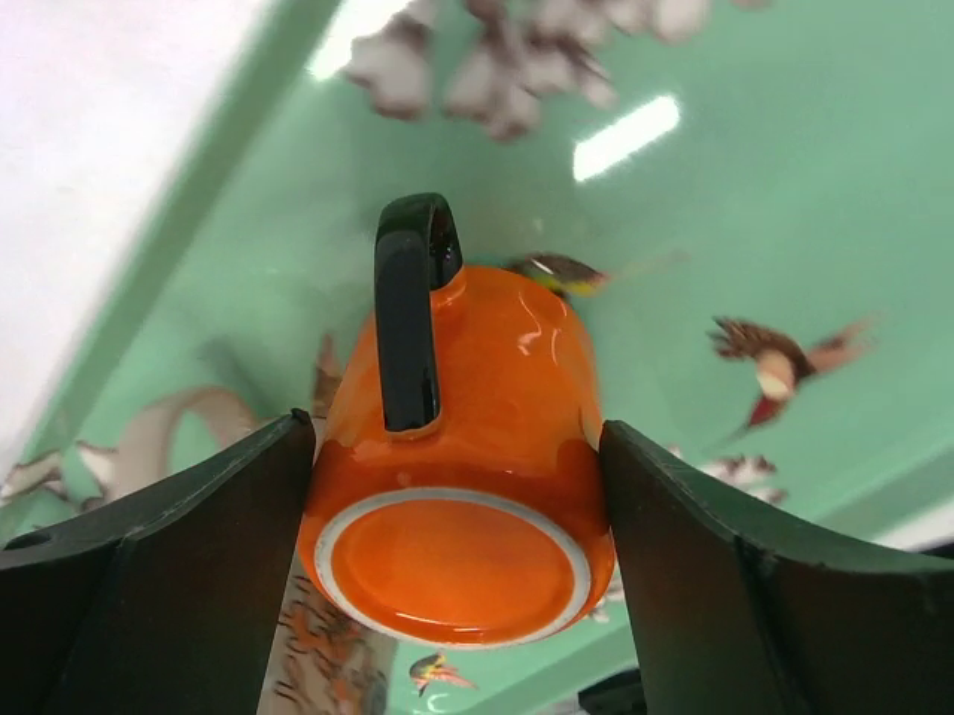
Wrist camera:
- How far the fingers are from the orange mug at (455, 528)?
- Roughly 0.027m.
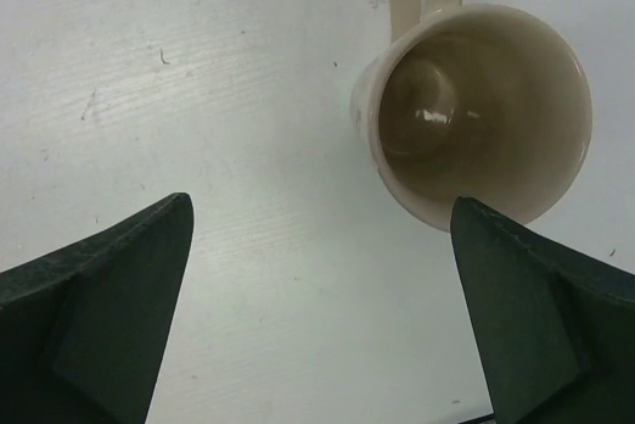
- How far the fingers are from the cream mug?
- Roughly 0.179m.
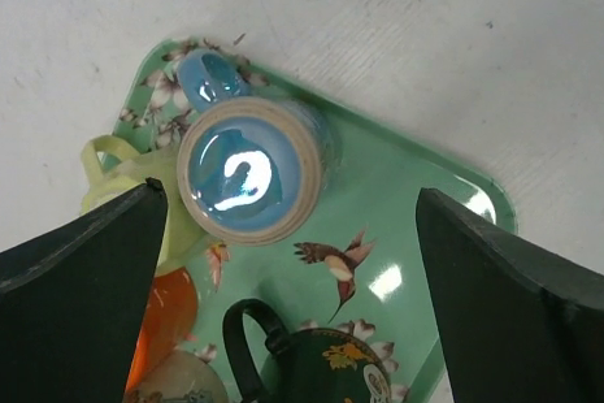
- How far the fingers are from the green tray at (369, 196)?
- Roughly 0.237m.
